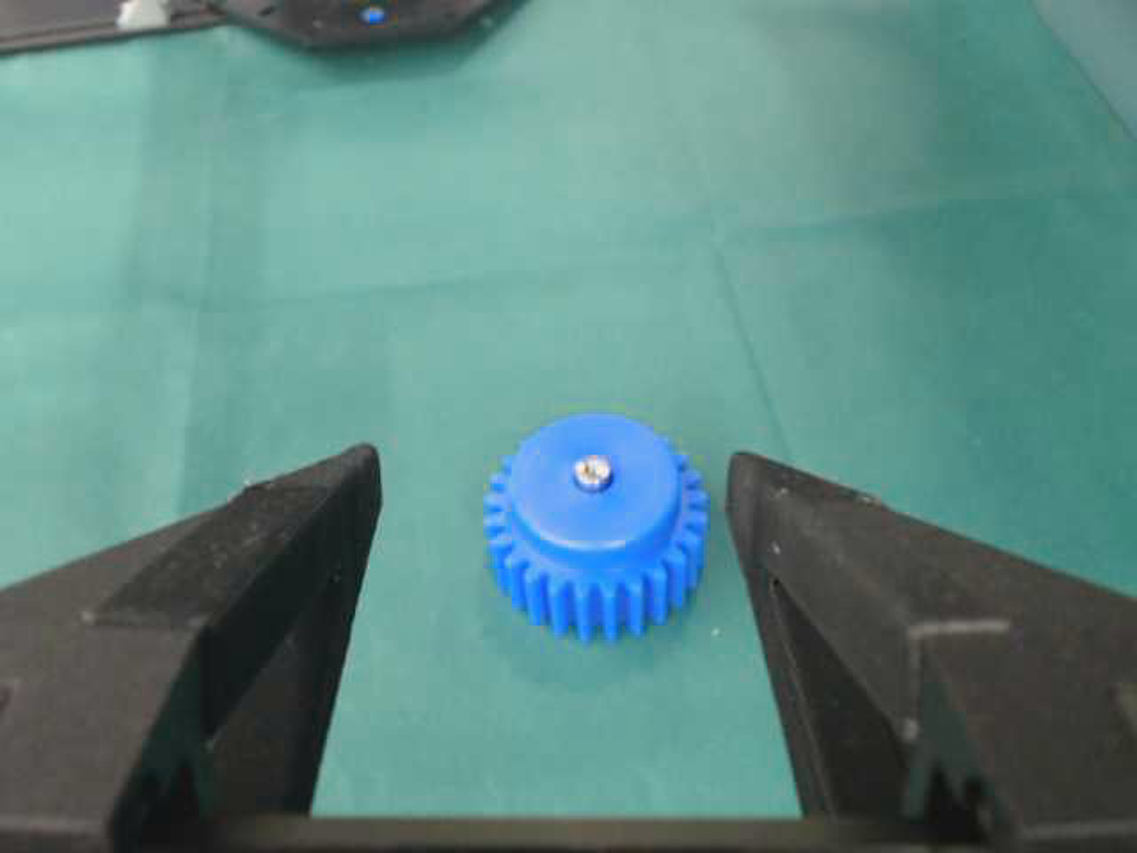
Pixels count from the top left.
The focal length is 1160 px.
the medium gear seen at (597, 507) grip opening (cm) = 8
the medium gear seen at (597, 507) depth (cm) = 39
